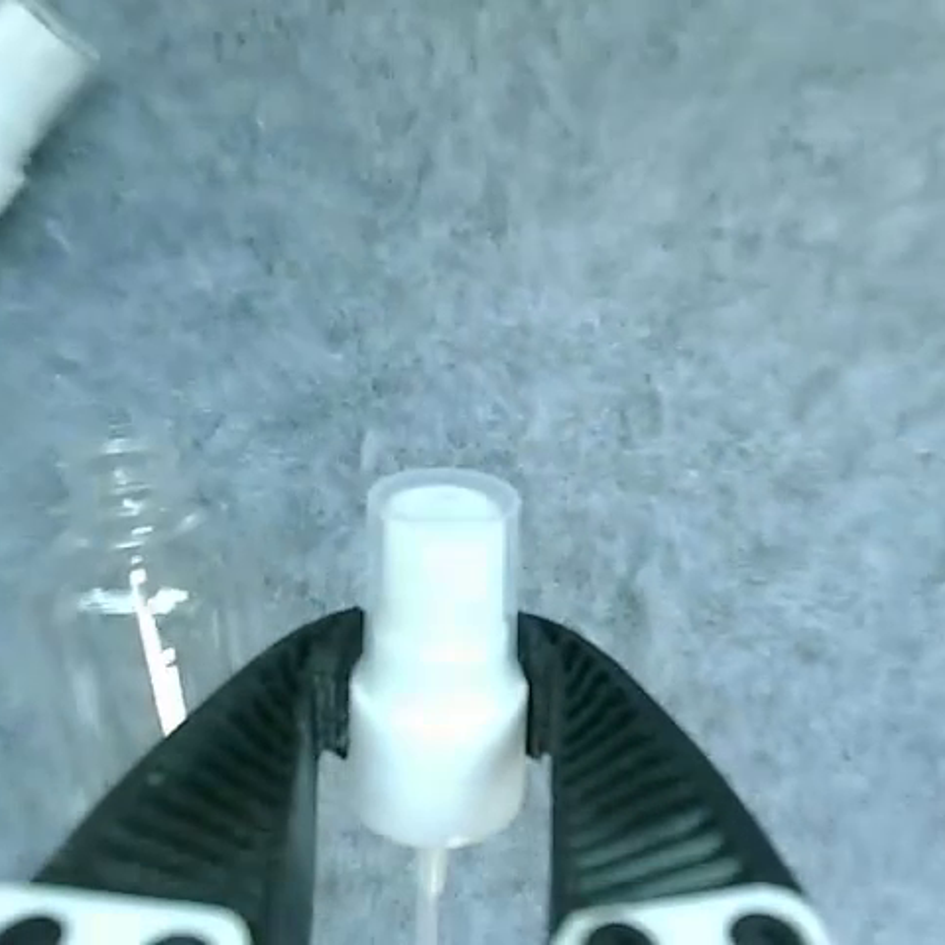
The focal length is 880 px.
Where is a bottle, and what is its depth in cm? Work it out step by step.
Pixel: (136, 634)
Opposite edges: (34, 630), (243, 630)
Size in pixels = 243 − 34 = 209 px
True size ≈ 4.3 cm
Depth = focal length × true size / size in pixels = 880 × 4.3 / 209 = 18.1 cm
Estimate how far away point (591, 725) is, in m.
0.104
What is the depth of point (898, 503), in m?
0.176
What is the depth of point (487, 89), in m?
0.154
